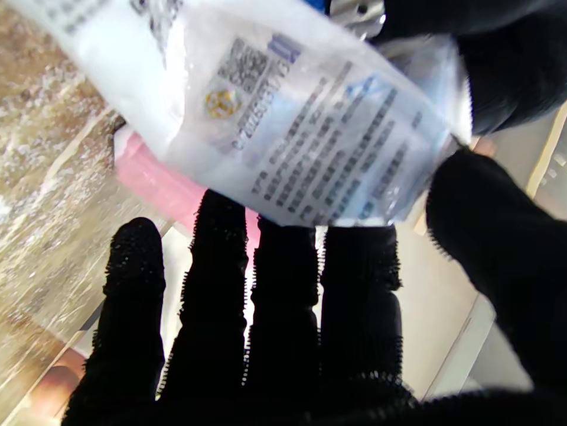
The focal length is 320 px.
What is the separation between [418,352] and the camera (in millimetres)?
646

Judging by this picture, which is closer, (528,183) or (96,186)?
(96,186)

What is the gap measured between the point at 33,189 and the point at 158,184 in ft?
0.19

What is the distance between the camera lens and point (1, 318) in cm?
18.9

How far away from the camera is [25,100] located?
0.10 metres

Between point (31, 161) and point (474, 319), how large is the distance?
783mm

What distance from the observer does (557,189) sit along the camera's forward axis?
0.79 m

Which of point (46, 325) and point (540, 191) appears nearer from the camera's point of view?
point (46, 325)

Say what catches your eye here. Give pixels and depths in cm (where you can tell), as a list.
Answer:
- pink bottle [161,183]: 17.6 cm
- bag [290,130]

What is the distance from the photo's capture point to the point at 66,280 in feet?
0.83

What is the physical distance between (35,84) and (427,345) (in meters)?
0.73

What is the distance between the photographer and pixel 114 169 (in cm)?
18.9

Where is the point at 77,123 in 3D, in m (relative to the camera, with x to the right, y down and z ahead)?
(-0.085, -0.037, 0.131)

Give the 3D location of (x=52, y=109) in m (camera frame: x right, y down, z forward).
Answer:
(-0.082, -0.037, 0.113)

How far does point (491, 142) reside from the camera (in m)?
0.77

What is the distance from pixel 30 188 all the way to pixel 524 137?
3.225ft

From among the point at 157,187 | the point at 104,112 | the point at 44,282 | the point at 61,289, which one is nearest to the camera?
the point at 104,112

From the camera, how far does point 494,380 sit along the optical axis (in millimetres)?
659
